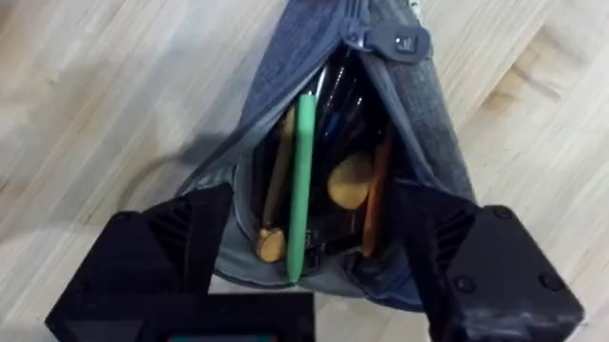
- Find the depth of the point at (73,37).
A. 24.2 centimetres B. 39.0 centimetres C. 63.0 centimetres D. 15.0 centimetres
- A
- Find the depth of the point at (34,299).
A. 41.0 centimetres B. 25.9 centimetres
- B
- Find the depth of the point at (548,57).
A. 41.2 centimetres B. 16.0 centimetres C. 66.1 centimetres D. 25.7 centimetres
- D
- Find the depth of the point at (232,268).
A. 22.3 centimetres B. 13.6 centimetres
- A
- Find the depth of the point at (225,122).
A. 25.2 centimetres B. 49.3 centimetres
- A
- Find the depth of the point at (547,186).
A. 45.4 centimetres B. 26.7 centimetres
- B
